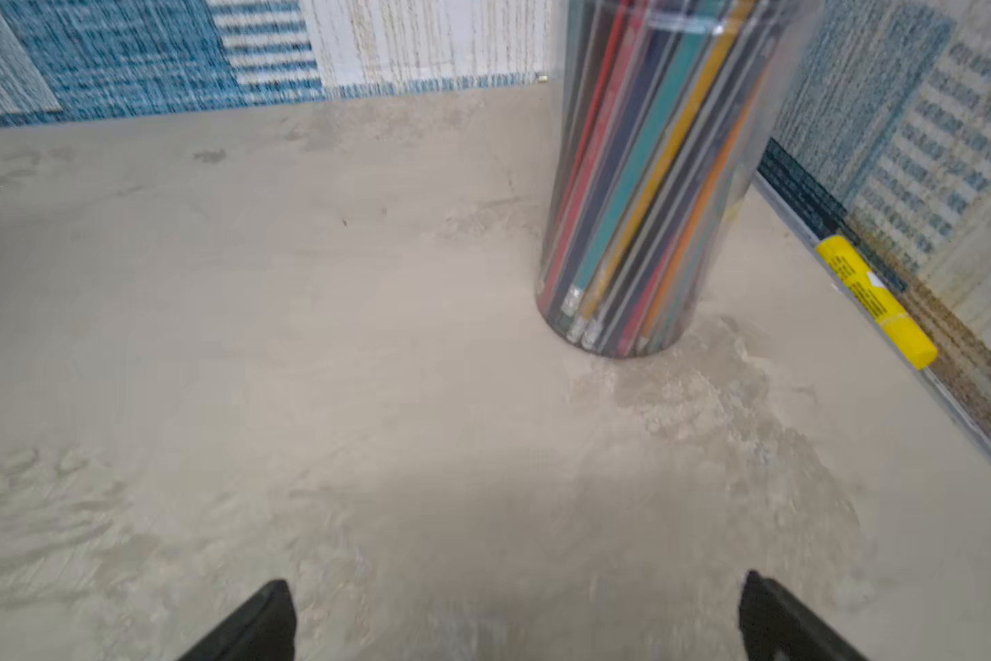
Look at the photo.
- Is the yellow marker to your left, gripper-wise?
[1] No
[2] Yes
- [1] No
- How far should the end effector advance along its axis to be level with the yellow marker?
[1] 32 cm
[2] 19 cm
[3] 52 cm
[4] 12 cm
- [2] 19 cm
